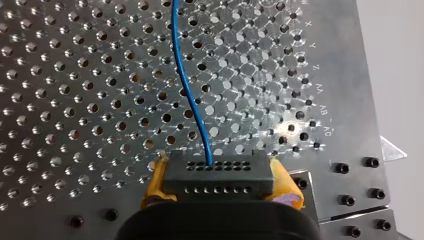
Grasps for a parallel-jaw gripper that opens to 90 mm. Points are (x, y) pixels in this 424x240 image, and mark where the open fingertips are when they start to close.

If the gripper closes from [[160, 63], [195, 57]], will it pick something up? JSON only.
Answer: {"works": true}

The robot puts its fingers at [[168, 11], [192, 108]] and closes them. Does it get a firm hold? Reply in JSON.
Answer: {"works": true}

